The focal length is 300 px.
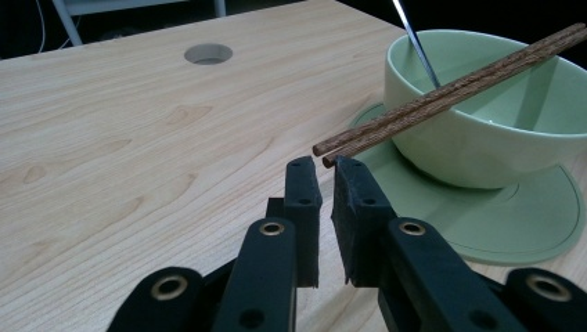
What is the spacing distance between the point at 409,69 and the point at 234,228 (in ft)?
0.54

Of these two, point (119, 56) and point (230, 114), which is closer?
point (230, 114)

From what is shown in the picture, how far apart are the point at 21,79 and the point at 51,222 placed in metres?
0.18

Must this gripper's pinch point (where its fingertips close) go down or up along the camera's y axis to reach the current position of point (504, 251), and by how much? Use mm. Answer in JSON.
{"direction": "down", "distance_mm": 40}

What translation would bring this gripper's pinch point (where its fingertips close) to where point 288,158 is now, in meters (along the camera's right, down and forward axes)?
(-0.013, -0.013, 0.100)

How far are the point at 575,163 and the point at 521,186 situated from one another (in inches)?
2.68

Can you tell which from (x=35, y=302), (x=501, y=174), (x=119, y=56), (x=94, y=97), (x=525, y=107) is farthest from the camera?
(x=119, y=56)

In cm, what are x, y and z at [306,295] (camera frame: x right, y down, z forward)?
(0.6, 6.3, 14.7)

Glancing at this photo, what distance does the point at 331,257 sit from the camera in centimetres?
16.1

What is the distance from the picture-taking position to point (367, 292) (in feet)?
0.49

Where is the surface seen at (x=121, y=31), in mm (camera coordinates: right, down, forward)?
(-984, -772, 1699)

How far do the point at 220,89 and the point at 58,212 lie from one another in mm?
155

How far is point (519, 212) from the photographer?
0.18m

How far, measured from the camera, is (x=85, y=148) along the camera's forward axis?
0.682 feet

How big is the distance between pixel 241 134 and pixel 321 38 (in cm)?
20.3

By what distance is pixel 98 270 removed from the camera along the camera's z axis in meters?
0.15

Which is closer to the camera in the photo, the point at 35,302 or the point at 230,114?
the point at 35,302

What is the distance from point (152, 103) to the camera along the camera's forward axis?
0.25 meters

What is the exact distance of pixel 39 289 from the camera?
141mm

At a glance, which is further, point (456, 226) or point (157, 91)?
point (157, 91)

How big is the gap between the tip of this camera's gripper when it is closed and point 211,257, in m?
0.08

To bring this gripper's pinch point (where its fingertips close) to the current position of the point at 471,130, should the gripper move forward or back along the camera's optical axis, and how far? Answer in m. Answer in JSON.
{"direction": "forward", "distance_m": 0.029}

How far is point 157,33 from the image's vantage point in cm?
34.6

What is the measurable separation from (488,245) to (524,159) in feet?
0.17

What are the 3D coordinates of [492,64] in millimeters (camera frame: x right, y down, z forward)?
(109, -56, 163)

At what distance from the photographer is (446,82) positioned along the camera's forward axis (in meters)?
0.23

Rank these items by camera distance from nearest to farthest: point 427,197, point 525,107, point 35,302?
point 35,302 → point 427,197 → point 525,107
